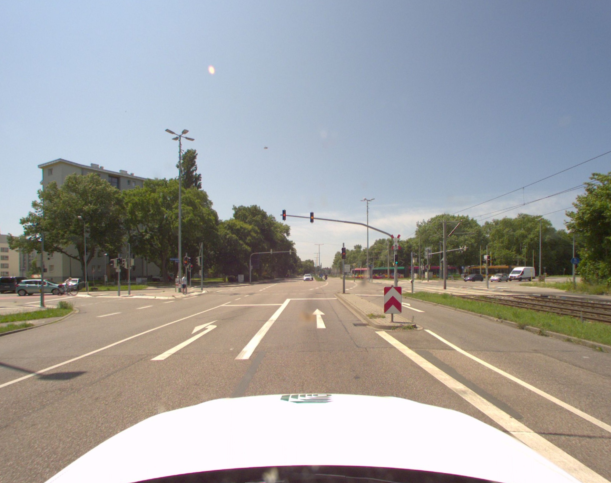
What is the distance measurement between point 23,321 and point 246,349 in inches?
423

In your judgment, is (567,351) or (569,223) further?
(569,223)

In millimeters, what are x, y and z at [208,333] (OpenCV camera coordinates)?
(-2564, 2368, 7927)

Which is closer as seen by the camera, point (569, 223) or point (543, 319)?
point (543, 319)

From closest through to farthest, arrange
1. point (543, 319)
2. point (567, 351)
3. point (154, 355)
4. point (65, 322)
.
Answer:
point (154, 355)
point (567, 351)
point (543, 319)
point (65, 322)

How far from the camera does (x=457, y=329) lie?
8.30 meters

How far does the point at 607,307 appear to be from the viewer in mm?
14781

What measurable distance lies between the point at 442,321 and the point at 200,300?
1478cm

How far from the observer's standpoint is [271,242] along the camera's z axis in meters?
66.0

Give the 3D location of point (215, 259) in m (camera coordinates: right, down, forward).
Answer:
(-16.51, 3.34, 56.94)

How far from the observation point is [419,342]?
6763 millimetres

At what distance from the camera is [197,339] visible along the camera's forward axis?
23.7ft

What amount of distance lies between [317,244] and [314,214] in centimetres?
5161

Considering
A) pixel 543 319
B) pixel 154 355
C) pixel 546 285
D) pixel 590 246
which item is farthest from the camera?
pixel 546 285

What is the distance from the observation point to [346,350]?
5.96 m

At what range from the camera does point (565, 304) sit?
17.1 meters

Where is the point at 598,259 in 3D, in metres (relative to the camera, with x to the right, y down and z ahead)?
(24.83, 1.54, 26.89)

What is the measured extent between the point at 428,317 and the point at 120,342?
914cm

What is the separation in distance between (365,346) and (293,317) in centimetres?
473

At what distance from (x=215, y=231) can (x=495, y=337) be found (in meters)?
52.3

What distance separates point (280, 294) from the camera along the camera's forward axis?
75.0 ft

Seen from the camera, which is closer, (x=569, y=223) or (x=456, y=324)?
(x=456, y=324)

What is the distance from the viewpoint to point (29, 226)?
44.7 metres
